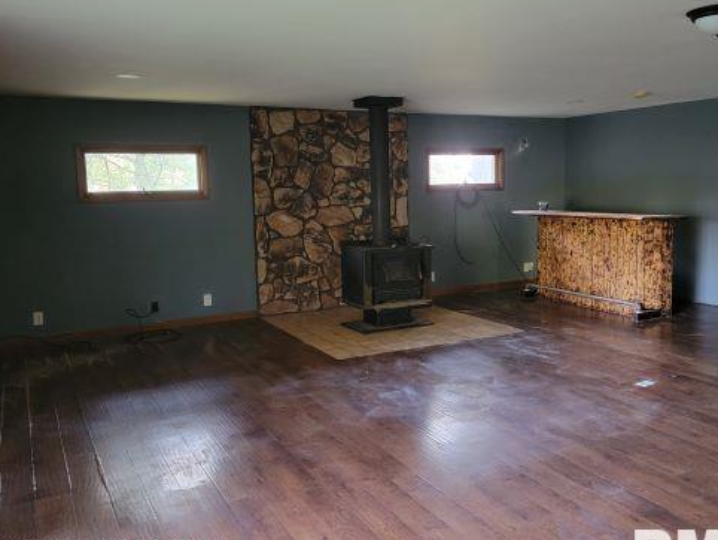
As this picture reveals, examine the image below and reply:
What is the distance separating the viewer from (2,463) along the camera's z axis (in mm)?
3257

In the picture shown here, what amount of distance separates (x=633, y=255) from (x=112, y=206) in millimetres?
5172

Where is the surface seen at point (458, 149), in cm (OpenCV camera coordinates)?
(125, -151, 752)

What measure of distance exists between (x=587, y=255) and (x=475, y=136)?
2.09 m

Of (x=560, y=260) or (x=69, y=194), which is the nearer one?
(x=69, y=194)

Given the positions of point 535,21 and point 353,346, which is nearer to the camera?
point 535,21

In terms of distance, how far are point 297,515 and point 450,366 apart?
2.23m

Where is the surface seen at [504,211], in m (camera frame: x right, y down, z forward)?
(1.91, -0.78, 7.89)

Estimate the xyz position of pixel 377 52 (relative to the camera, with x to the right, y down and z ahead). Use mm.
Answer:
(119, -1371, 3786)

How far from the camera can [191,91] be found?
206 inches

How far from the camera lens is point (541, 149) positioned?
8.09 meters

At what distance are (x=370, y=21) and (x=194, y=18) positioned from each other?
866 millimetres

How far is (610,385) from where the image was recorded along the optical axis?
4.09 meters

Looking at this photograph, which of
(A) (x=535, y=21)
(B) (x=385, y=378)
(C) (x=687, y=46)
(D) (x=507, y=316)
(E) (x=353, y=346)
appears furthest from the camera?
(D) (x=507, y=316)

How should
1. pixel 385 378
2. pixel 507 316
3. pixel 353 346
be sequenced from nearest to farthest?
pixel 385 378 < pixel 353 346 < pixel 507 316

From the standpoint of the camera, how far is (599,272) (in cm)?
650

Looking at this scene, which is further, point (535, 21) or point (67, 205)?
point (67, 205)

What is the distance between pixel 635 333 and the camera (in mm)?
5451

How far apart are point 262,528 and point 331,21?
239cm

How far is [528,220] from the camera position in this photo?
807cm

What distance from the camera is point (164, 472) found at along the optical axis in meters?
3.10

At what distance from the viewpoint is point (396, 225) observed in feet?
23.7

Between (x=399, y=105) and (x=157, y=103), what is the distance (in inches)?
92.7
